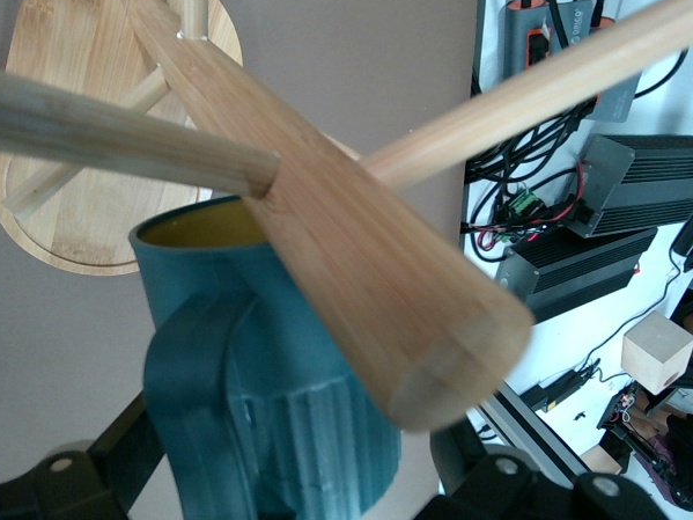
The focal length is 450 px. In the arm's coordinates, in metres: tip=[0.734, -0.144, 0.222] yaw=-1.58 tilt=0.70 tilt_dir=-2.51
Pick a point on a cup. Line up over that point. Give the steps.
Cup: at (265, 404)
Going straight down, the gripper lands at: (171, 169)
Error right in the image ≈ -0.017 m (as if seen from straight overhead; perspective puts the point's pixel right of the landing spot)
Error up in the image ≈ 0.053 m (as if seen from straight overhead; perspective puts the point's pixel below the landing spot)
Image right, in the arm's axes = (cos(yaw), sin(yaw)) = (cos(-1.58), sin(-1.58)) = (-0.009, -1.000)
Image up, in the arm's axes = (-sin(yaw), cos(yaw)) = (1.000, -0.009)
Move = error right × image right + error up × image up = -0.017 × (-0.009, -1.000) + 0.053 × (1.000, -0.009) = (0.053, 0.017) m
Goal = tip + move = (0.734, -0.144) + (0.053, 0.017) = (0.787, -0.127) m
Length of the move = √(0.053² + 0.017²) = 0.056 m
Lined up before the move (within 0.02 m)? 0.056 ≥ 0.02, so no
